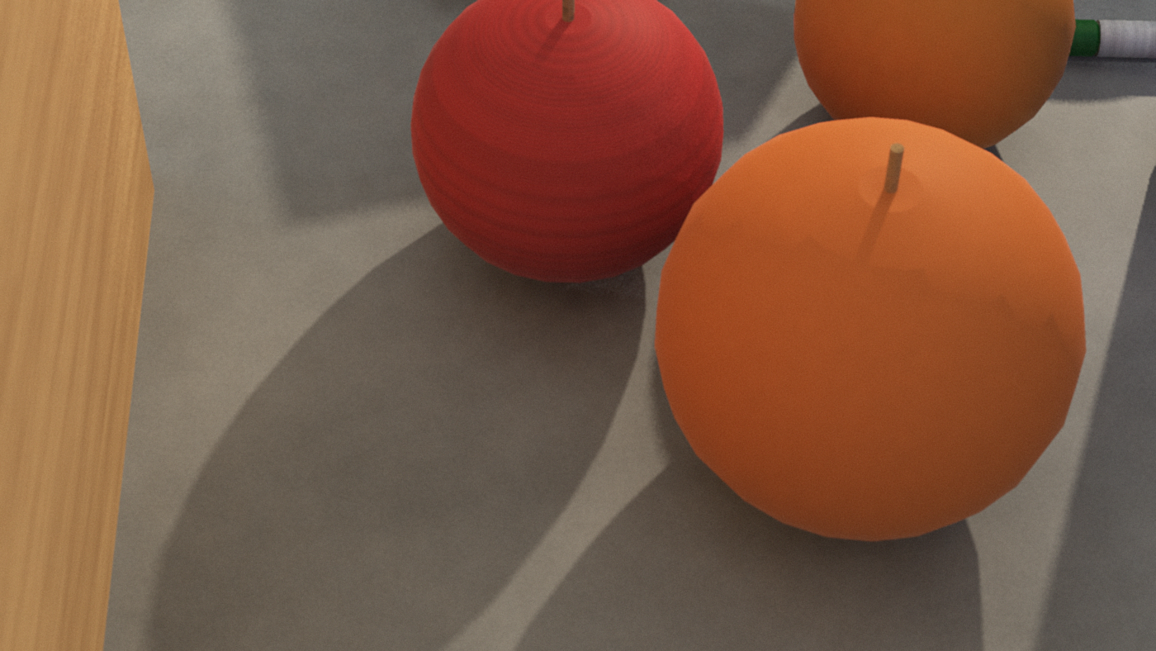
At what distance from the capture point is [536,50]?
445mm

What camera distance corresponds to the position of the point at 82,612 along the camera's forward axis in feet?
1.318

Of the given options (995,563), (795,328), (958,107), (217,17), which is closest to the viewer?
(795,328)

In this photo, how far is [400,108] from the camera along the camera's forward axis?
0.523 m

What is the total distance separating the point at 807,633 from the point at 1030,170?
142 millimetres

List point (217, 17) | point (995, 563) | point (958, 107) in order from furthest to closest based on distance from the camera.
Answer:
point (217, 17) → point (958, 107) → point (995, 563)

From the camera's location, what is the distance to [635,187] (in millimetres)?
447

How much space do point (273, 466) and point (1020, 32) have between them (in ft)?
0.606

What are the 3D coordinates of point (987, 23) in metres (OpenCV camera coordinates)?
(0.088, -0.065, 0.471)

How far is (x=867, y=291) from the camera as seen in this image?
1.271ft

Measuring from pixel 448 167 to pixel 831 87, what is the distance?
0.094 metres

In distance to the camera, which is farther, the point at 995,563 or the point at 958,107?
the point at 958,107

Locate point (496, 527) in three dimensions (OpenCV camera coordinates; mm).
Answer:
(-16, 41, 441)

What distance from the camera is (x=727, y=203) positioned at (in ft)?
1.343

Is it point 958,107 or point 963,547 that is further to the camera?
point 958,107

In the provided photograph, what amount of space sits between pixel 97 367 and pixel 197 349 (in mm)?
50

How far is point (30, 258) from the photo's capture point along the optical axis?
14.39 inches

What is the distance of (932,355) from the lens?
0.387 m

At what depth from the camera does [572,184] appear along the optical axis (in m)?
0.443

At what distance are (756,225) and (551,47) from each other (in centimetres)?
7.1

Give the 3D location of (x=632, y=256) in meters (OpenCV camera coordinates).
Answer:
(0.011, -0.015, 0.461)

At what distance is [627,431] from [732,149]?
0.293 feet
